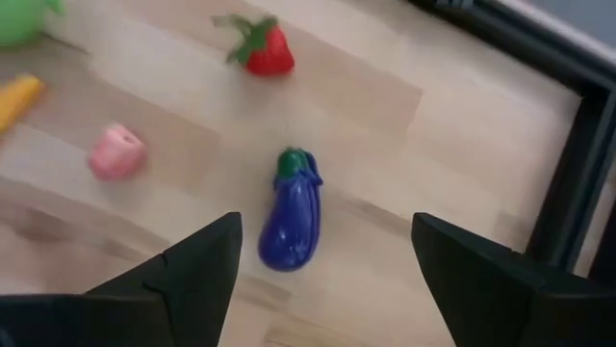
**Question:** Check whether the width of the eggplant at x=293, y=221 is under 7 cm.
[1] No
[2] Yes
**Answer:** [2] Yes

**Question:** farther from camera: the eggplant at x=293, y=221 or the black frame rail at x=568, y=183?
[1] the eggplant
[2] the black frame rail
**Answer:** [2] the black frame rail

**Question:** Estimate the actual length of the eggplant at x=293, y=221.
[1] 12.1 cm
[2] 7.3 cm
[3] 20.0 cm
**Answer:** [2] 7.3 cm

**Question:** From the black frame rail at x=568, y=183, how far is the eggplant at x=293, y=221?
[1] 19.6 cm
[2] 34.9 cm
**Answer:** [1] 19.6 cm

